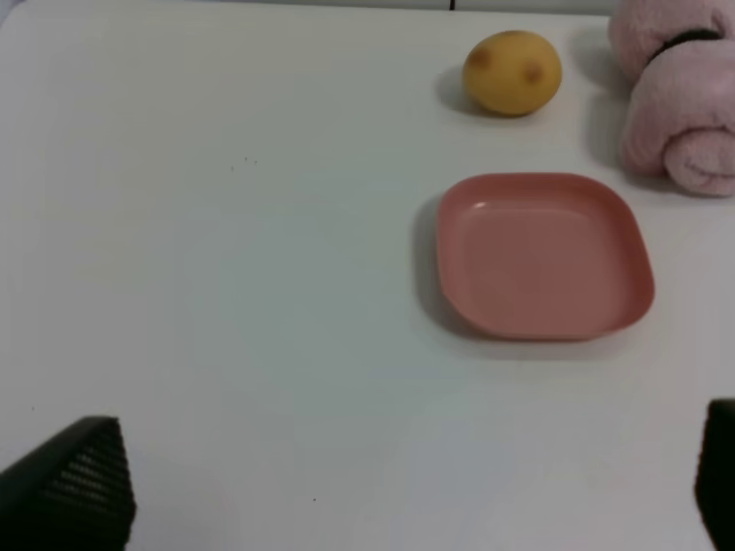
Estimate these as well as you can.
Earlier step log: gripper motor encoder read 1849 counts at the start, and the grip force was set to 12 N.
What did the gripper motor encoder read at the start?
1849 counts
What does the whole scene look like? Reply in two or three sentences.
A white tabletop holds a pinkish-red dish with rounded corners, a yellow rounded object with brownish spots, and a rolled pink cloth with a dark band. The left side of the table is mostly bare. Dark gripper parts show at the lower left and right edges.
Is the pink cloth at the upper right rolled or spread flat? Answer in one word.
Rolled
What depth would a depth sensor at the camera report for the plate near (541, 256)?
465 millimetres
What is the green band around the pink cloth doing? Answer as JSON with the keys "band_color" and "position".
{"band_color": "black", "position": "wrapped around the pink cloth"}
Depth estimate for the spot at (72, 23), please.
620 millimetres
Tell me how far into the scene the spot at (203, 31) sits, measured from the camera.
620 millimetres
